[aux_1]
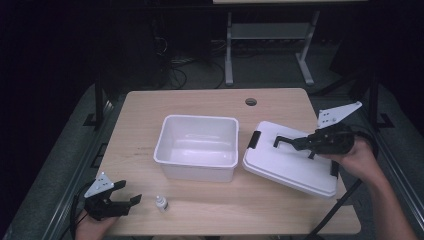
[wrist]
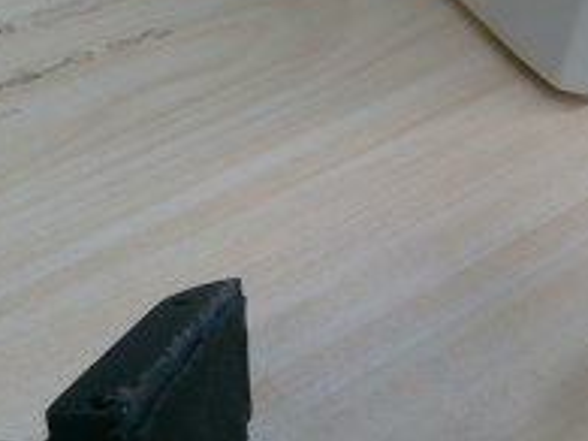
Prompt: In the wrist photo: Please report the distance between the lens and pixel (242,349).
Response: approx. 9.7 centimeters

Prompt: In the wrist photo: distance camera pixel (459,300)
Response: approx. 14.7 centimeters

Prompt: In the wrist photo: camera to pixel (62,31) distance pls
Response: approx. 21.8 centimeters

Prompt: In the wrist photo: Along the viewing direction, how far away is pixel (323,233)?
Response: approx. 16.2 centimeters

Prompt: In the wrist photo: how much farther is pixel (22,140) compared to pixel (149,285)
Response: approx. 3.3 centimeters

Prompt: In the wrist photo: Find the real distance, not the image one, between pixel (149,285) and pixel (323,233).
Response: approx. 4.2 centimeters

